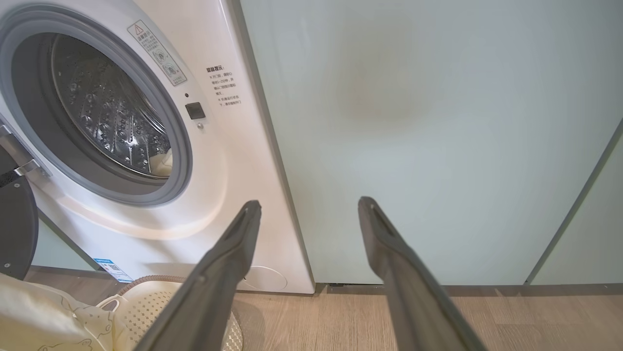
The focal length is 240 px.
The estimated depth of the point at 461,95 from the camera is 26 centimeters.
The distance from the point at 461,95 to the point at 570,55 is 11 centimeters.
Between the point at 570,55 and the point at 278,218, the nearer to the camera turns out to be the point at 570,55.
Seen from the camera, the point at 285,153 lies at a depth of 33 centimeters.
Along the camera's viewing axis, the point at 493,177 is 32 centimeters out.
